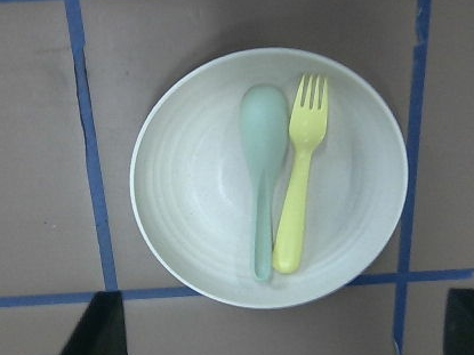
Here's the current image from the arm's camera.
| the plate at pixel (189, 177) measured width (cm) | 20 |
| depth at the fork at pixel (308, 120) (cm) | 38 |
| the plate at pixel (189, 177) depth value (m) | 0.41 |
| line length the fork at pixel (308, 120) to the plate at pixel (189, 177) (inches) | 4 |
